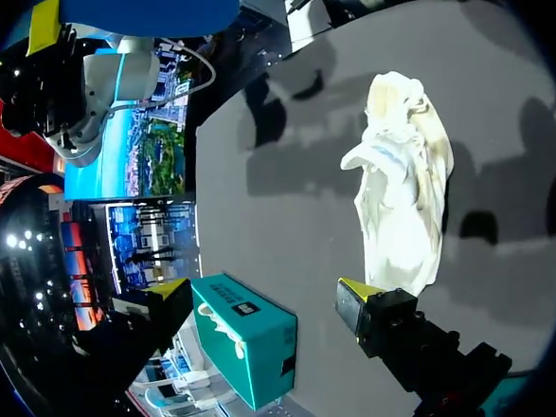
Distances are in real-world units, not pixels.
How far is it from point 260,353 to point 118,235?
587.7 cm

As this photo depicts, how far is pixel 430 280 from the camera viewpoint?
0.633 feet

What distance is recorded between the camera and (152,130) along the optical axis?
161.9 centimetres

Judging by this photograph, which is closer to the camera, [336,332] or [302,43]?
[336,332]

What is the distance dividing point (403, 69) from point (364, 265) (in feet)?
1.04

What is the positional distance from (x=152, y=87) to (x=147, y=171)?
5.418 ft

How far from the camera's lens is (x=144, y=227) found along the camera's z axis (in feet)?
15.38

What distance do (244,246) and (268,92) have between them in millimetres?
419

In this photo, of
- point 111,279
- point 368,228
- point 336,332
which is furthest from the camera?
point 111,279

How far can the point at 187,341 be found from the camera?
3.80 meters

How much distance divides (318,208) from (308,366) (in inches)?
15.33

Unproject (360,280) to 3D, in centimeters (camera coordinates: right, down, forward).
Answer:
(13.5, 11.6, 29.3)

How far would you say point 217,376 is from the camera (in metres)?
3.41

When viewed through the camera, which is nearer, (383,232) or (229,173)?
(383,232)

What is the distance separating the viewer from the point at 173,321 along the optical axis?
0.08 m

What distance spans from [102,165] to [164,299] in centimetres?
209.2

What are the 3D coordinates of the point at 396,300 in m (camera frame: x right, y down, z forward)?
(0.049, 0.038, 0.066)

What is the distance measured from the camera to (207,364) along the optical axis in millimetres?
3719

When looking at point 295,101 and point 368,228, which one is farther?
point 295,101

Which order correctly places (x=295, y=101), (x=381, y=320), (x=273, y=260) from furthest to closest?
1. (x=273, y=260)
2. (x=295, y=101)
3. (x=381, y=320)

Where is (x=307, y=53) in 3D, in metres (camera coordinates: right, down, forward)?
(0.066, -0.334, 0.334)

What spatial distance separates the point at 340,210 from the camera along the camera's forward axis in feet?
1.05

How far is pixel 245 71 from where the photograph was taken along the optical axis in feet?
6.23
